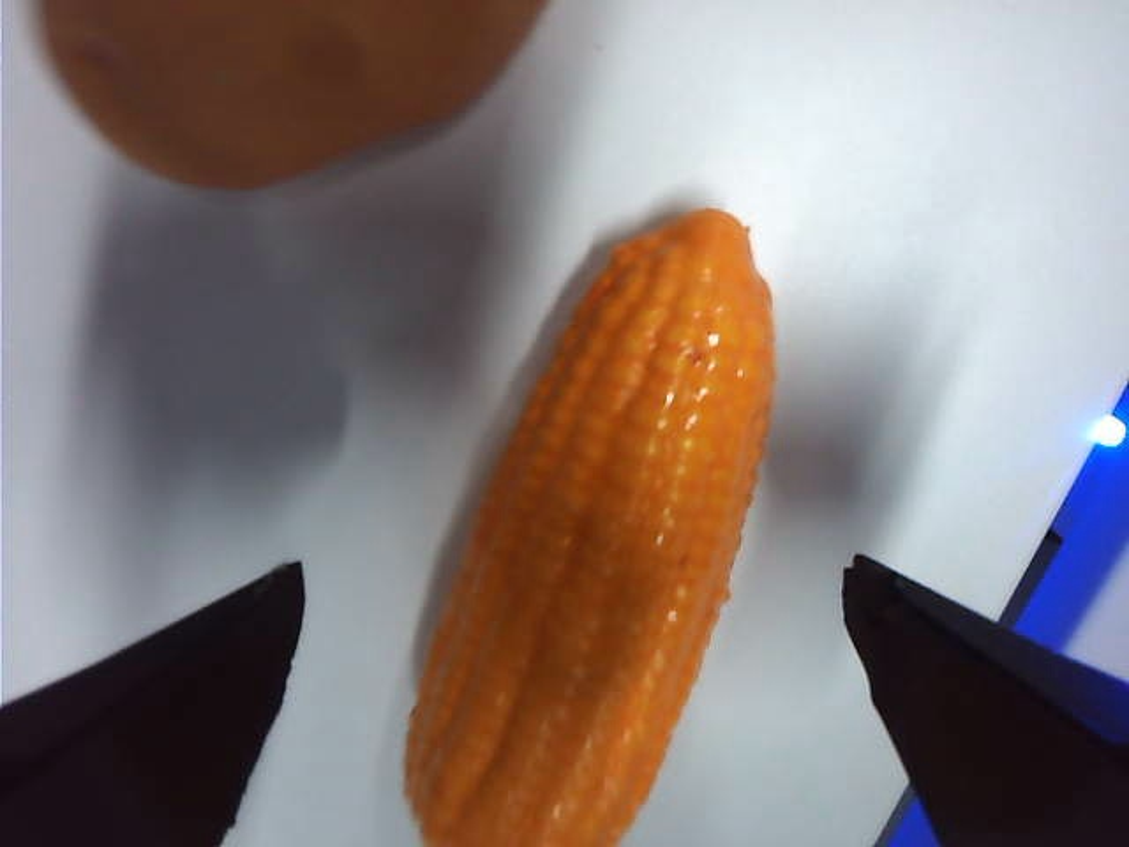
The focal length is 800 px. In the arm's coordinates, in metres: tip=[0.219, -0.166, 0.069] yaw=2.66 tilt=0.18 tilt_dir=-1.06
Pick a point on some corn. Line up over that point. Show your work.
Corn: pixel (602, 546)
Spot straight below the gripper: (586, 559)
Gap right in the image ≈ 0.002 m
Gap up in the image ≈ 0.002 m
Image right, in the arm's axes = (cos(yaw), sin(yaw)) = (cos(2.66), sin(2.66)) = (-0.886, 0.463)
Image up, in the arm's axes = (-sin(yaw), cos(yaw)) = (-0.463, -0.886)
Move = gap right × image right + gap up × image up = 0.002 × (-0.886, 0.463) + 0.002 × (-0.463, -0.886) = (-0.003, -0.001) m
New position = tip + move = (0.219, -0.166) + (-0.003, -0.001) = (0.216, -0.167) m
Distance to move = √((-0.003)² + (-0.001)²) = 0.003 m
Lined up before moving (within 0.02 m)? 0.003 < 0.02, so yes
